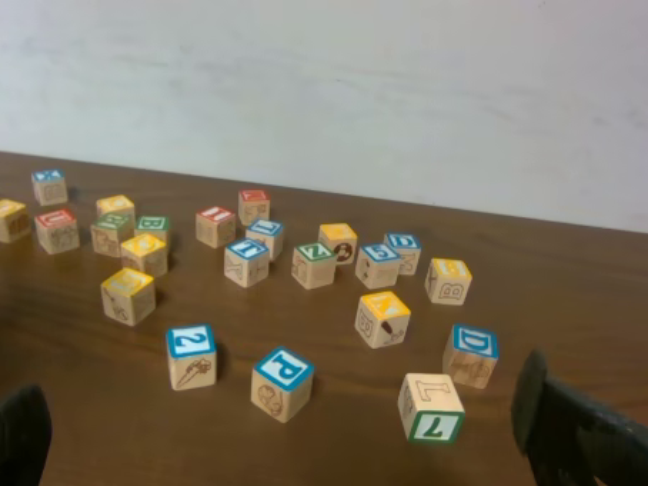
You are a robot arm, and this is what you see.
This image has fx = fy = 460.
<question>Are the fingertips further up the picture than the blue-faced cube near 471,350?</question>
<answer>No</answer>
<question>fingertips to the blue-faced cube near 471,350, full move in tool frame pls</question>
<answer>Right by 5 inches, down by 5 inches, forward by 8 inches</answer>
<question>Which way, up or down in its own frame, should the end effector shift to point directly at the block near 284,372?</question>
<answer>Down</answer>
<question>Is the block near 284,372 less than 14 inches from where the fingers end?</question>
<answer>Yes</answer>
